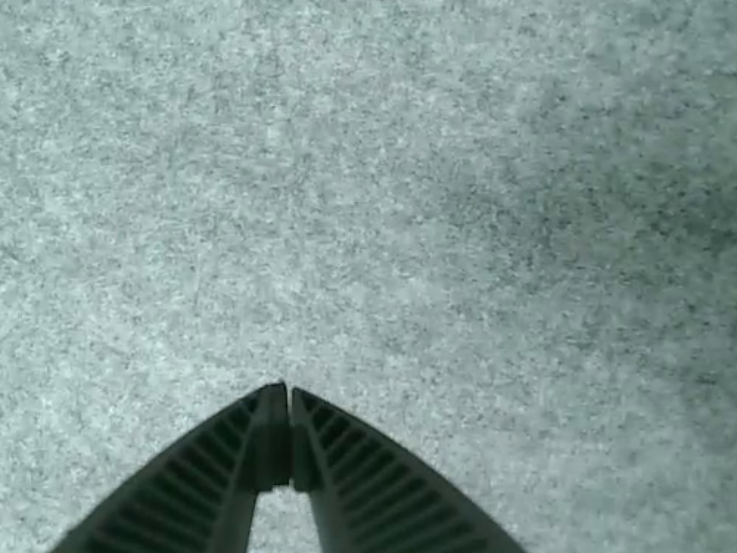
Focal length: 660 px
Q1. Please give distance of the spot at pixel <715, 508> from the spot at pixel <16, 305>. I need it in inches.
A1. Around 11.0 in.

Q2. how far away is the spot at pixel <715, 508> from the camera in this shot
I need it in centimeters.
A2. I'd say 25.4 cm.

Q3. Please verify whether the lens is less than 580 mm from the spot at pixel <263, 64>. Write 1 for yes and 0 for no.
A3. 1

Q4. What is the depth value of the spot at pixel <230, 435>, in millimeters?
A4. 116 mm or so.

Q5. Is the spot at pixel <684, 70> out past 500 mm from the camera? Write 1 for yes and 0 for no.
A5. 0

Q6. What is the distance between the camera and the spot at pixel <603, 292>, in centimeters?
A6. About 24.9 cm.

